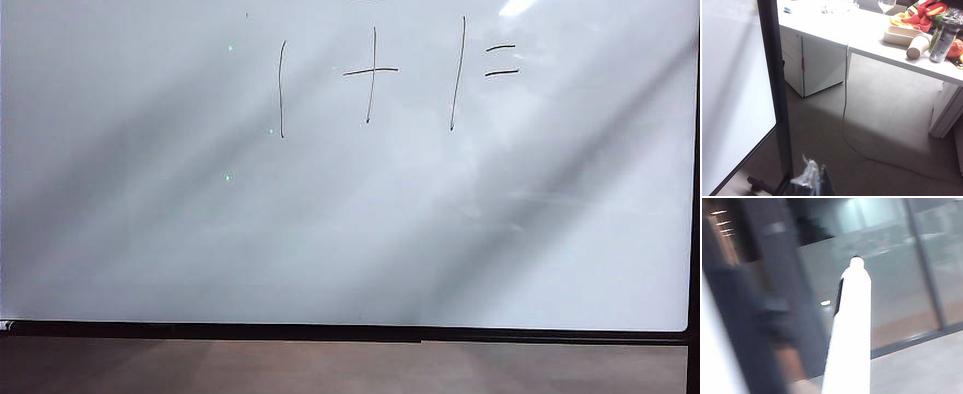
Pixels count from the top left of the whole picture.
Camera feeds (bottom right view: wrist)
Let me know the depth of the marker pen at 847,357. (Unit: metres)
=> 0.112
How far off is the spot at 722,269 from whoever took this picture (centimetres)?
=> 27.4
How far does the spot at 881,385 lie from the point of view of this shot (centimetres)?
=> 252.9
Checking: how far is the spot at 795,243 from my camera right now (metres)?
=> 2.707
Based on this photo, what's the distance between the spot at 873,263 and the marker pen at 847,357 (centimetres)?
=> 280.2
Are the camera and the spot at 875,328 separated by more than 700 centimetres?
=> no
